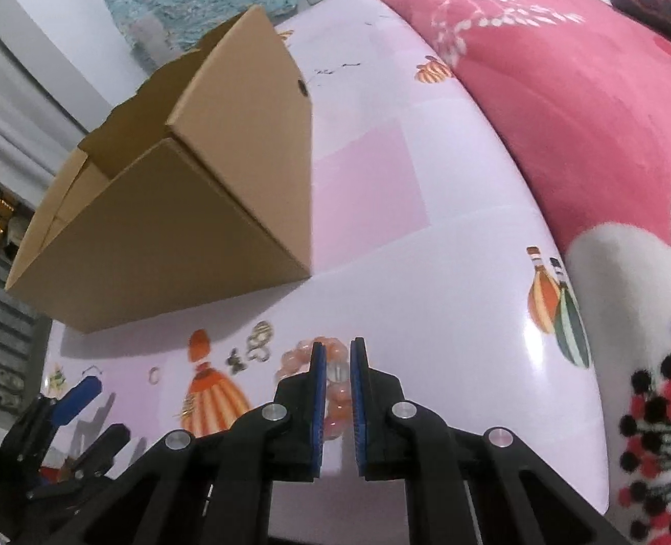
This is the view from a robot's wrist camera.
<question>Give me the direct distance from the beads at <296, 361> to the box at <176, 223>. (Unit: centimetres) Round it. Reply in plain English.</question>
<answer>From the beads at <296, 361> to the box at <176, 223> it is 9 centimetres.</answer>
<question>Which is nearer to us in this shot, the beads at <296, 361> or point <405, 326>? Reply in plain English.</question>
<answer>Of the beads at <296, 361> and point <405, 326>, nearest the camera position is point <405, 326>.</answer>
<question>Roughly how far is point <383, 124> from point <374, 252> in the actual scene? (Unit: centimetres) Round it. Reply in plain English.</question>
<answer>Going straight from point <383, 124> to point <374, 252> covers 10 centimetres.</answer>
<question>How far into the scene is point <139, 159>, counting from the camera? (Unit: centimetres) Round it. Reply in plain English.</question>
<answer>Point <139, 159> is at a depth of 9 centimetres.</answer>
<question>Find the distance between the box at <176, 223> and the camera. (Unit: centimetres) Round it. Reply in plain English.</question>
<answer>The range from the camera to the box at <176, 223> is 13 centimetres.</answer>
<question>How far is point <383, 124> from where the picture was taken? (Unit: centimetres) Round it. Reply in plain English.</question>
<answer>Point <383, 124> lies at roughly 20 centimetres from the camera.</answer>
